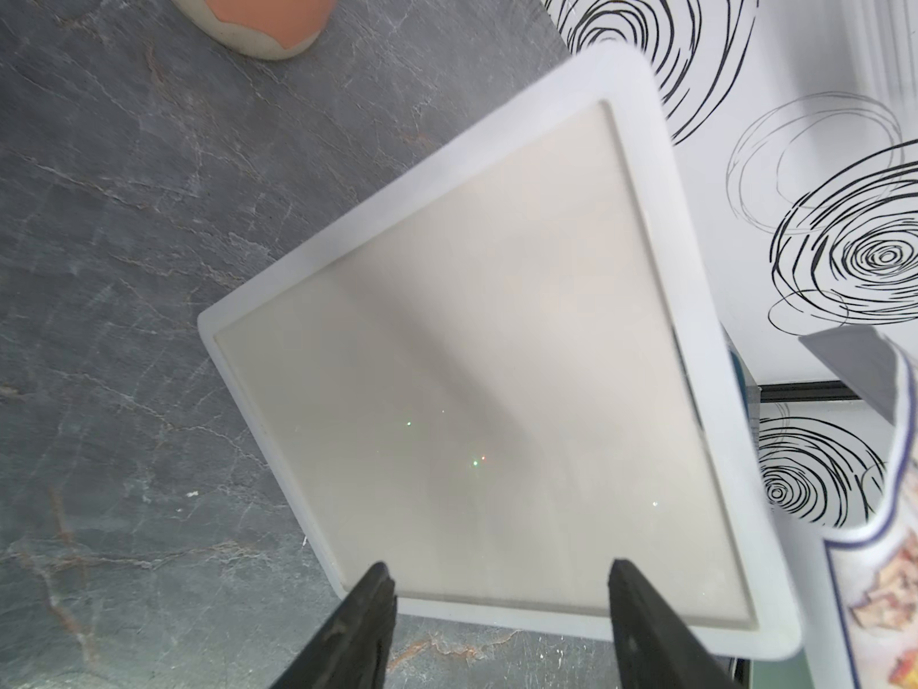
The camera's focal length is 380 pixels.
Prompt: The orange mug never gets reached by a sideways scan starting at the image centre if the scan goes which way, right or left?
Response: Right.

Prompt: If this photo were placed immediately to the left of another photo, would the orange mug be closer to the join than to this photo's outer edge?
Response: No.

